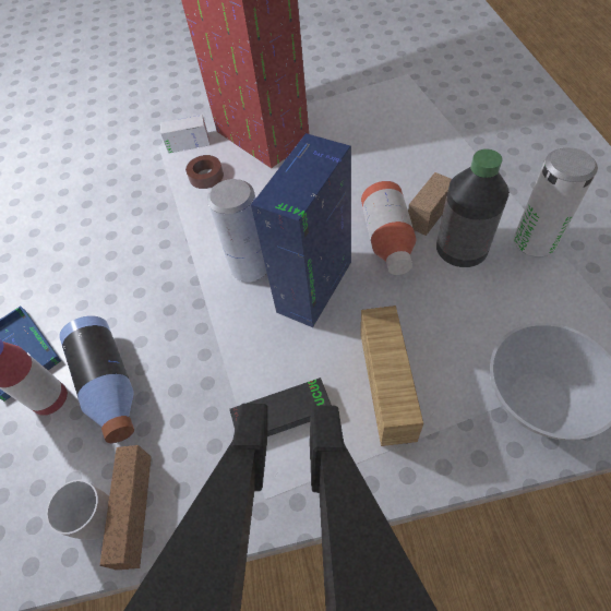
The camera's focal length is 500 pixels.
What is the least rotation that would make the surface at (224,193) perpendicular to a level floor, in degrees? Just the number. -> 90
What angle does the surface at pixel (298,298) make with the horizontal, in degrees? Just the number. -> 90
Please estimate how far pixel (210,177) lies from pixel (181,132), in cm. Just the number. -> 10
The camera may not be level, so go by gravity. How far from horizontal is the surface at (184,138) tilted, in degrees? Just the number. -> 90
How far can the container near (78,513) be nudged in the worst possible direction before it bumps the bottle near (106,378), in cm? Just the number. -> 4
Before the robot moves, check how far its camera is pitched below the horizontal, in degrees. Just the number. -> 57
